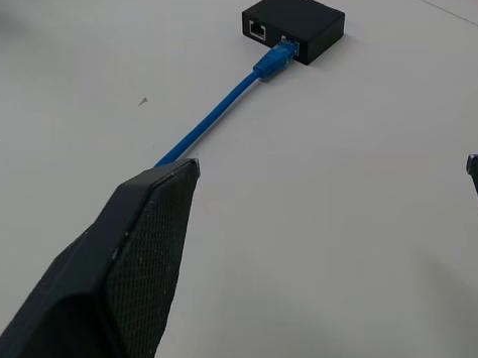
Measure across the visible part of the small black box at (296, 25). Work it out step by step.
Real span ≈ 5.7 cm
Endpoints: (255, 5), (333, 43)
Span in the image = √((333 − 255)² + (43 − 5)²) = 87 px
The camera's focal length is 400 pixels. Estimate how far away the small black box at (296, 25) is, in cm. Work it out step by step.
Depth = focal length × real span ÷ span in the image = 400 × 5.7 ÷ 87 = 26.2 cm
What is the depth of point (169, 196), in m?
0.081
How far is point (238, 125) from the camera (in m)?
0.211
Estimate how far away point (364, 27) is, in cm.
28.2
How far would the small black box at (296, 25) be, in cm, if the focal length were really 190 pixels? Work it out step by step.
Depth = focal length × real span ÷ span in the image = 190 × 5.7 ÷ 87 = 12.4 cm
